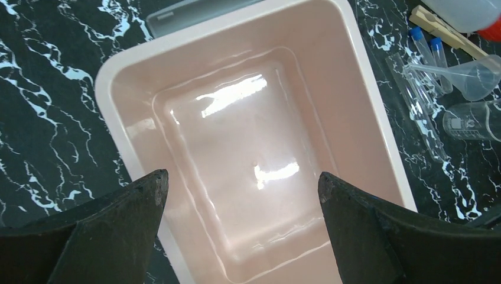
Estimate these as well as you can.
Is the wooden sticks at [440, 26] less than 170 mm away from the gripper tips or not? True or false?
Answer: false
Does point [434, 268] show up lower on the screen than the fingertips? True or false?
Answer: true
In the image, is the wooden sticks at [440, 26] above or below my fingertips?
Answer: above
